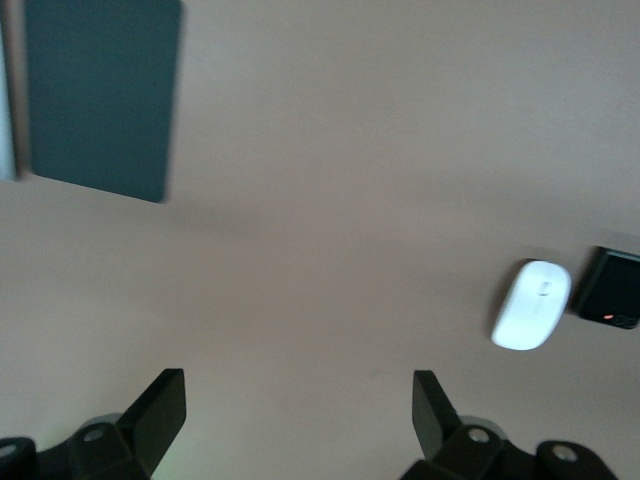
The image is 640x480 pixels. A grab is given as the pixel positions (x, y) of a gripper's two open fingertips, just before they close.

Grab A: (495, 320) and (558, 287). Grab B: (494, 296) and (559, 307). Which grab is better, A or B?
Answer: B

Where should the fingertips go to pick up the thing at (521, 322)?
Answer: [[480, 323], [552, 331]]

